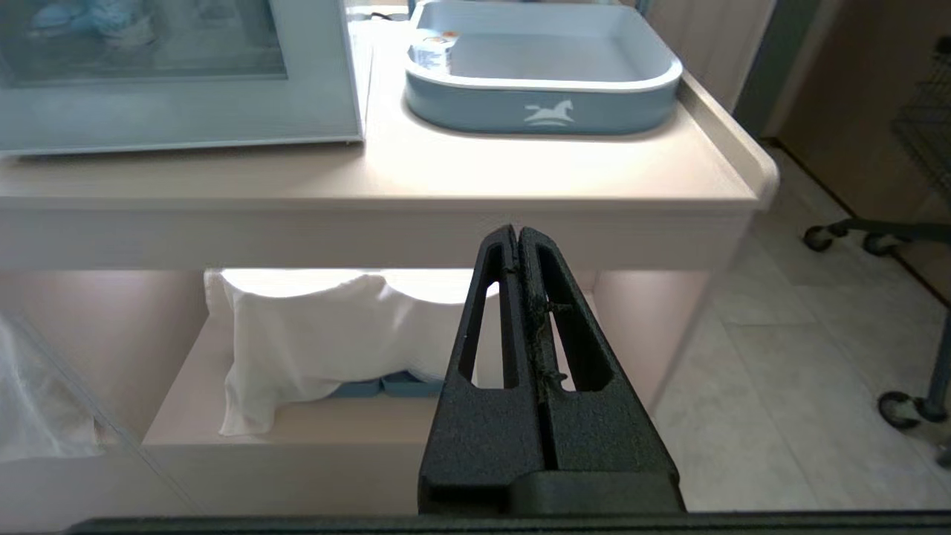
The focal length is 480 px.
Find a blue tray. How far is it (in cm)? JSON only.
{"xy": [546, 114], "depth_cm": 53.3}
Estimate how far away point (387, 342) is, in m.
0.738
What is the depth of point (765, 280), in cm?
163.8
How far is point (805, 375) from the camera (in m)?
1.397
